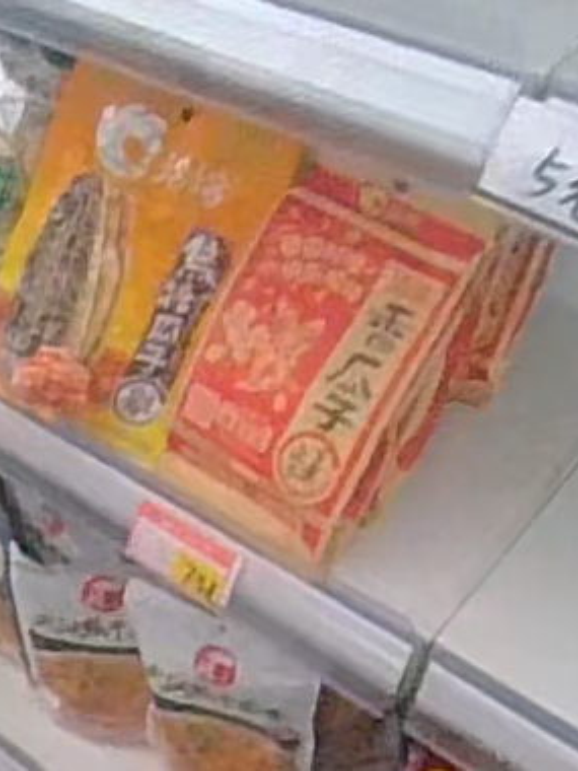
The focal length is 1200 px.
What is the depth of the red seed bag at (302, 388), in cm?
67.8
